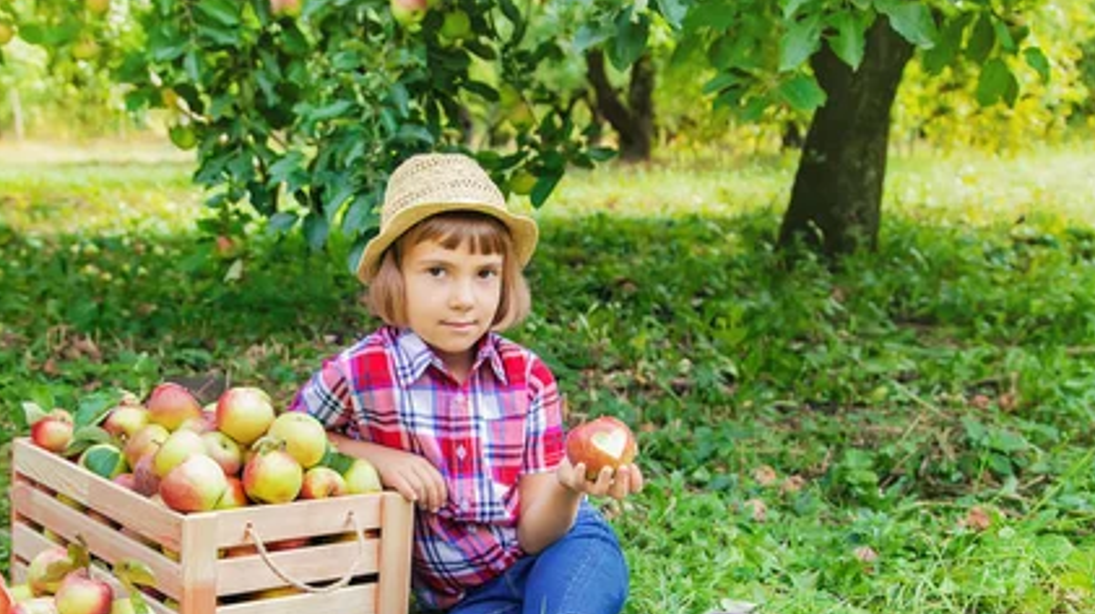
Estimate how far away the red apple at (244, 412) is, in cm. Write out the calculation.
Endpoints: (214, 416), (275, 416)
True span ≈ 12.5 cm
Span in pixels = 275 - 214 = 61 px
Focal length ≈ 1450 px
Distance = focal length · true span / span in pixels = 1450 · 12.5 / 61 = 297.1 cm
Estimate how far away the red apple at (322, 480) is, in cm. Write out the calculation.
Endpoints: (302, 482), (345, 482)
True span ≈ 8.4 cm
Span in pixels = 345 - 302 = 43 px
Distance = focal length · true span / span in pixels = 1450 · 8.4 / 43 = 283.3 cm
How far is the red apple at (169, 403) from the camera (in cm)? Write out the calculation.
Endpoints: (144, 406), (201, 406)
True span ≈ 12.2 cm
Span in pixels = 201 - 144 = 57 px
Distance = focal length · true span / span in pixels = 1450 · 12.2 / 57 = 310.4 cm
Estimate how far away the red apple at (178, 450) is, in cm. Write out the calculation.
Endpoints: (152, 466), (201, 434)
True span ≈ 11.3 cm
Span in pixels = √((201 - 152)² + (466 - 434)²) = 59 px
Distance = focal length · true span / span in pixels = 1450 · 11.3 / 59 = 277.7 cm
